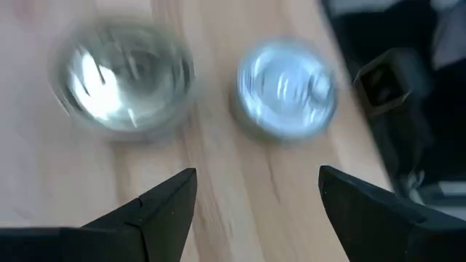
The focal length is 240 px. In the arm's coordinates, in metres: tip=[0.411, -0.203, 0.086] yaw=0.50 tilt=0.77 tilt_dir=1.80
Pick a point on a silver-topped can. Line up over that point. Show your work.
Silver-topped can: pixel (285, 100)
Spot straight below the gripper: (221, 196)
Offset right in the image ≈ 0.043 m
Offset up in the image ≈ 0.070 m
Image right, in the arm's axes = (cos(yaw), sin(yaw)) = (cos(0.50), sin(0.50)) = (0.878, 0.479)
Image up, in the arm's axes = (-sin(yaw), cos(yaw)) = (-0.479, 0.878)
Move = offset right × image right + offset up × image up = 0.043 × (0.878, 0.479) + 0.070 × (-0.479, 0.878) = (0.004, 0.082) m
Goal = tip + move = (0.411, -0.203) + (0.004, 0.082) = (0.415, -0.121) m
Length of the move = √(0.004² + 0.082²) = 0.082 m
Already lined up (within 0.02 m)? 0.082 ≥ 0.02, so no
